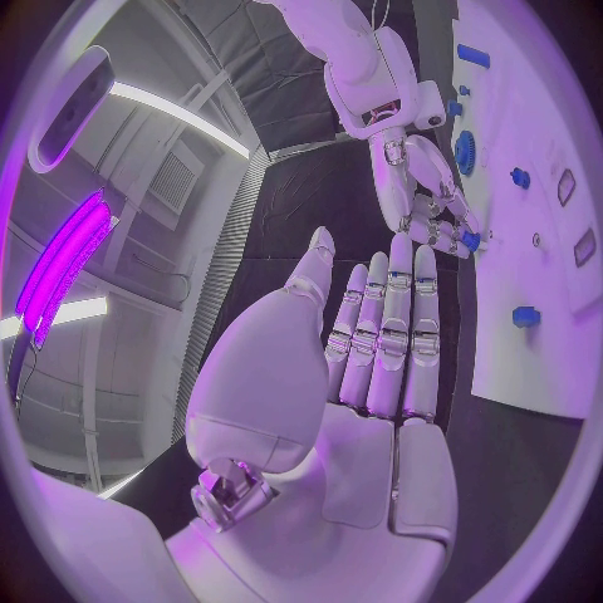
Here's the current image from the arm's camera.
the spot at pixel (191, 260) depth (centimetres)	157
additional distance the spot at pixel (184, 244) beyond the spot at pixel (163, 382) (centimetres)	34
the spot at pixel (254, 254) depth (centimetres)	115
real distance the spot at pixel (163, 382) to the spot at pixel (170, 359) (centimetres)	20
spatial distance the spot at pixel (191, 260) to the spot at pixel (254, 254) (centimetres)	96
